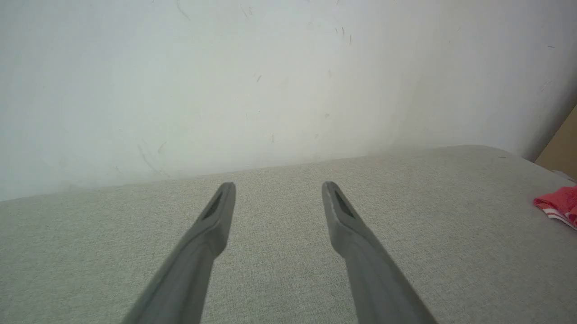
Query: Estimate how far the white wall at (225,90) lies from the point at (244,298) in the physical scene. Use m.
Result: Straight line: 0.352 meters.
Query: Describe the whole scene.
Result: Two dark gripper fingers reach over a mostly bare grey surface, with a scuffed white wall behind it. At the right edge there is a red cloth with white stripes, and a brown object is partly in view behind it.
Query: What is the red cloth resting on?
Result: The grey surface
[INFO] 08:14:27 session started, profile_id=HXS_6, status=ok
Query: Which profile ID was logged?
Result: HXS_6
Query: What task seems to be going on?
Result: It isn't clear, but the open gripper may be about to pick something up, perhaps the red cloth.
